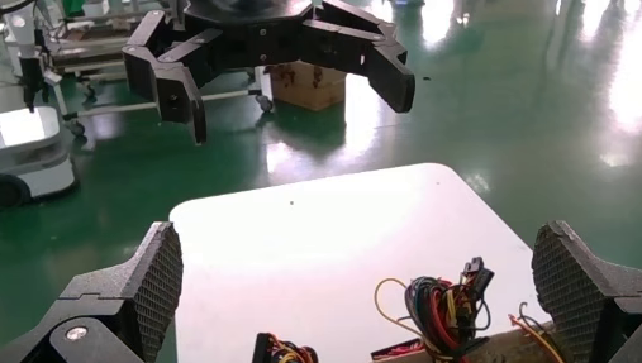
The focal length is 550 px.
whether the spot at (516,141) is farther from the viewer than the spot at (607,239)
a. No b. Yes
b
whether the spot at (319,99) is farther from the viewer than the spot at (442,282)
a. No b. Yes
b
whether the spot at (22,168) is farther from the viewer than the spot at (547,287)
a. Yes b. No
a
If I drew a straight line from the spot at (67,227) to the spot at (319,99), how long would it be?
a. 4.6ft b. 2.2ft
a
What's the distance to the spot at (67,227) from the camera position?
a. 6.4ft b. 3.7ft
a
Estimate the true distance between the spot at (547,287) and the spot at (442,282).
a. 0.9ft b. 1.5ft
a
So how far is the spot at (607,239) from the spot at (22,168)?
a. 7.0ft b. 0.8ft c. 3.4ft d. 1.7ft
a
